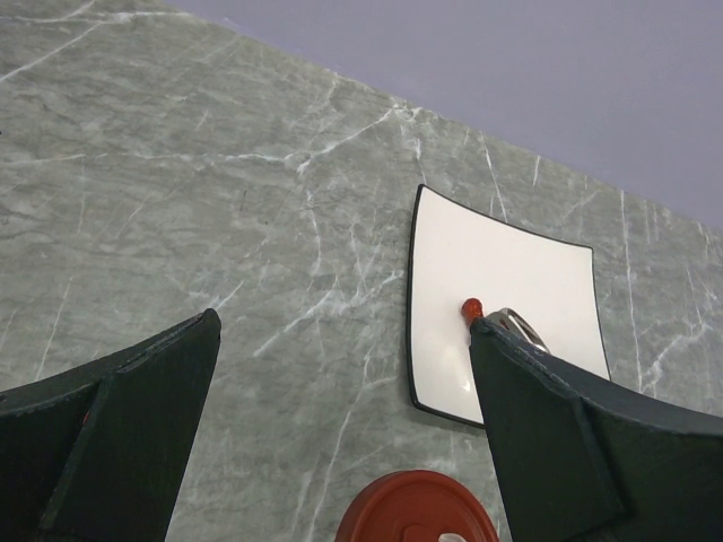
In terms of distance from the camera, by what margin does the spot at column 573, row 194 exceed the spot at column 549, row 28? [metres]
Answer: 0.114
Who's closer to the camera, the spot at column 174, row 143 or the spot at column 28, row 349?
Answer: spot at column 28, row 349
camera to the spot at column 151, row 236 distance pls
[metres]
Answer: 0.317
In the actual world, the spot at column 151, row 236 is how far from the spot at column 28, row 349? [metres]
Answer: 0.104
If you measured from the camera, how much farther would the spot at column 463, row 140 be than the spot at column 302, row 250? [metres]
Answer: 0.163
